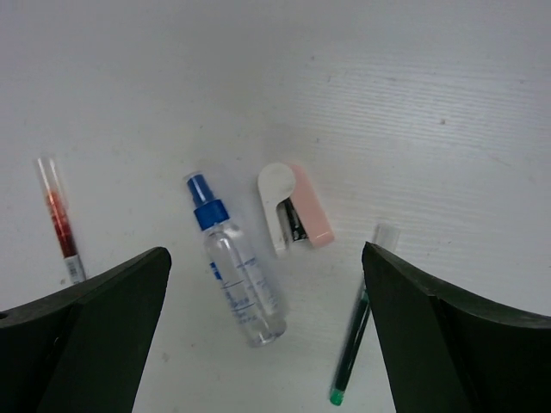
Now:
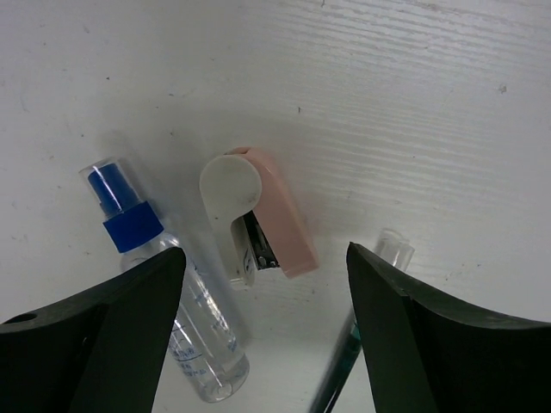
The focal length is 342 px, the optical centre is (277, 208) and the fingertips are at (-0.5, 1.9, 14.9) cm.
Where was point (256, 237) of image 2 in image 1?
[292, 219]
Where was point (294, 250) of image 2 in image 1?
[317, 225]
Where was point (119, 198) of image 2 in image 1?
[204, 194]
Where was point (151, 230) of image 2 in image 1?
[222, 216]
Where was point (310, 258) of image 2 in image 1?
[329, 232]
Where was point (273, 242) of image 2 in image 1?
[303, 220]
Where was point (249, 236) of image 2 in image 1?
[288, 217]
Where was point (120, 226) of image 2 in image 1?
[203, 213]
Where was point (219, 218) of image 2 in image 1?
[269, 202]
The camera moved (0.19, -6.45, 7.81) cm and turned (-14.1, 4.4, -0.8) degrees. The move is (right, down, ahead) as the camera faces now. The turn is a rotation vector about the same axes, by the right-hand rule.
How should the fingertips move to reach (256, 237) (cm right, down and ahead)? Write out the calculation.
In image 1: (292, 219)
Lens distortion: small
Corrected for the turn = (292, 219) rotated by (14.1, -4.4, 0.8) degrees = (266, 134)
Shift in y = 134 − 237 = -103 px
Pixels from centre = 134 − 208 = -74 px
Depth = (focal length × move down − pixels from centre × move ahead) ÷ shift = (342 × (-6.45) − (-74) × 7.81) ÷ (-103) = (-2205.9 − (-577.94)) ÷ (-103) = -1627.96 ÷ (-103) = 15.8 cm
Right of the camera = (x − centre x) × depth ÷ focal length = (256 − 277) × 15.8 ÷ 342 = -1.0 cm
Down from the camera = (y − centre y) × depth ÷ focal length = (237 − 208) × 15.8 ÷ 342 = 1.3 cm
Offset = (right, down, depth) − fingertips = (-1.0, 1.3, 15.8) − (-0.5, 1.9, 14.9) = (-0.5, -0.6, 0.9) cm
Between the fingers? maybe
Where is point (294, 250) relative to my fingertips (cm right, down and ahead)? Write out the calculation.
In image 1: (317, 225)
Lens distortion: small
Corrected for the turn = (317, 225) rotated by (14.1, -4.4, 0.8) degrees = (291, 140)
Shift in y = 140 − 250 = -110 px
Pixels from centre = 140 − 208 = -68 px
Depth = (focal length × move down − pixels from centre × move ahead) ÷ shift = (342 × (-6.45) − (-68) × 7.81) ÷ (-110) = (-2205.9 − (-531.08)) ÷ (-110) = -1674.82 ÷ (-110) = 15.2 cm
Right of the camera = (x − centre x) × depth ÷ focal length = (294 − 277) × 15.2 ÷ 342 = 0.8 cm
Down from the camera = (y − centre y) × depth ÷ focal length = (250 − 208) × 15.2 ÷ 342 = 1.9 cm
Offset = (right, down, depth) − fingertips = (0.8, 1.9, 15.2) − (-0.5, 1.9, 14.9) = (1.3, 0.0, 0.3) cm
Between the fingers? yes
